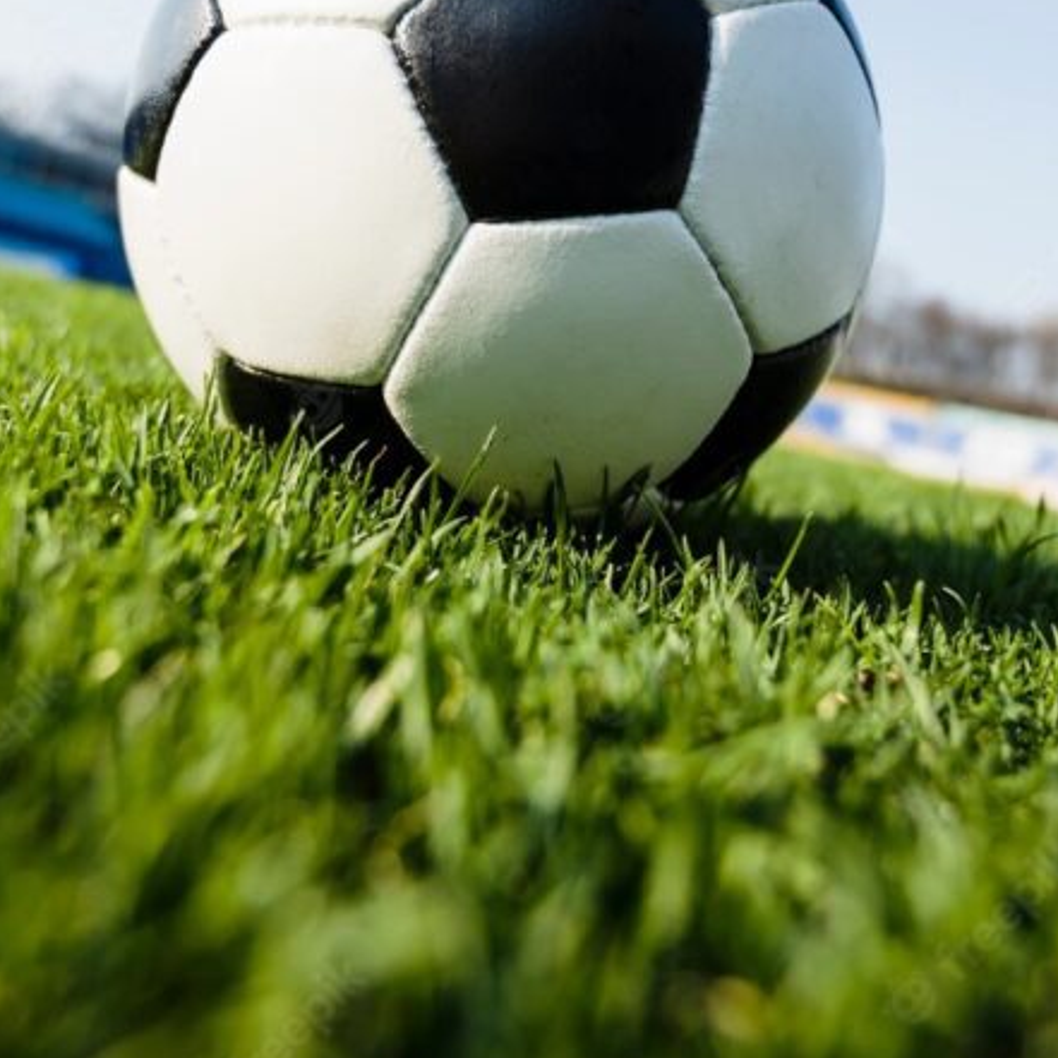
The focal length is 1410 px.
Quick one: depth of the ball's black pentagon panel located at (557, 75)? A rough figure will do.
Its depth is about 14 inches.

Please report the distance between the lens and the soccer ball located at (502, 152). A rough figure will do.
Approximately 14 inches.

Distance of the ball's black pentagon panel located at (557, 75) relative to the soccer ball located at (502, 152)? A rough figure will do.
Roughly 1 inch.

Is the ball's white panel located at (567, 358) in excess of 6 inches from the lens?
yes

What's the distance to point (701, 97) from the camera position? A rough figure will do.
It's roughly 15 inches from the lens.

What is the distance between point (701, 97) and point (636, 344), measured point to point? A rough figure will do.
Best guess: 3 inches.

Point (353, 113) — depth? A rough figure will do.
Close to 14 inches.

